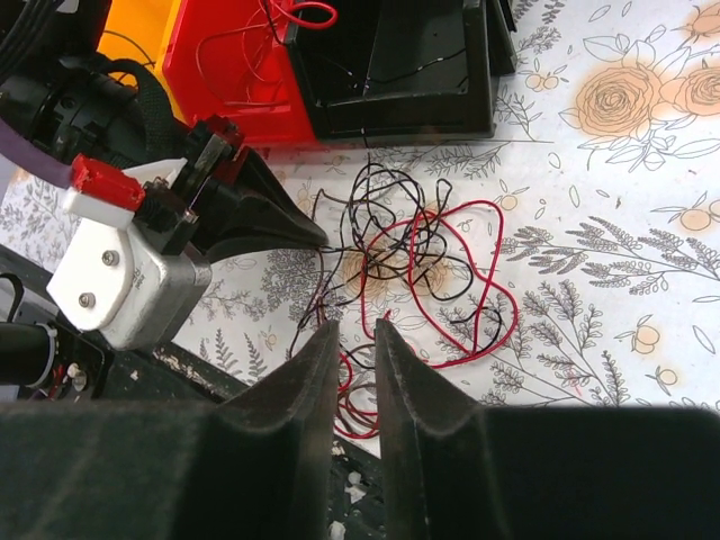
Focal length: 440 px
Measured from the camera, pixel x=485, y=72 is 22 cm away.
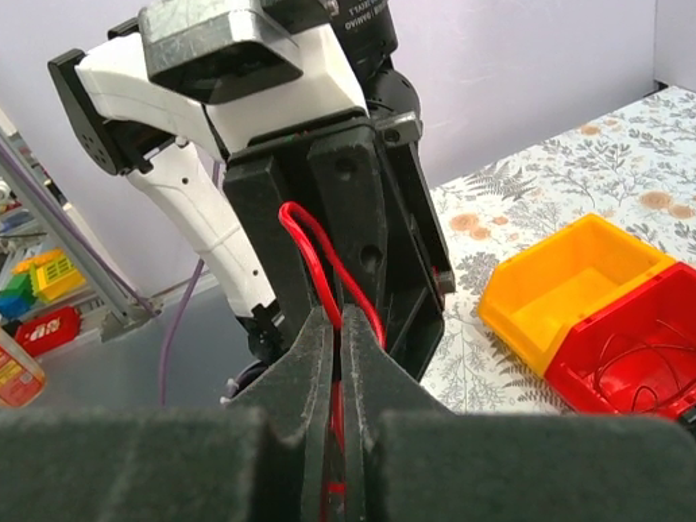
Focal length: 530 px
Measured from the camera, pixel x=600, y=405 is 49 cm away.
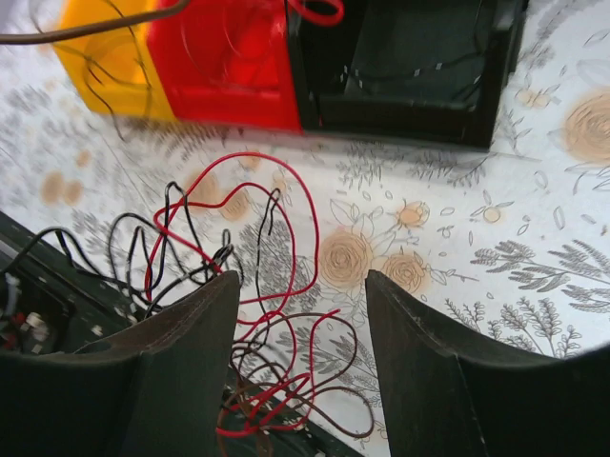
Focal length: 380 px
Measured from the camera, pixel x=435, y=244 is 24 cm away.
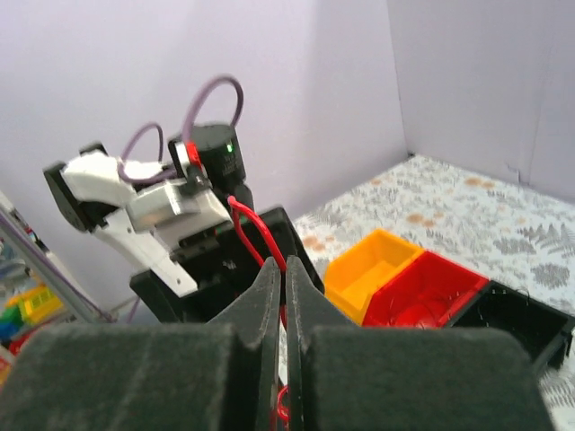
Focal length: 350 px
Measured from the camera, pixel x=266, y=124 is 92 cm away.
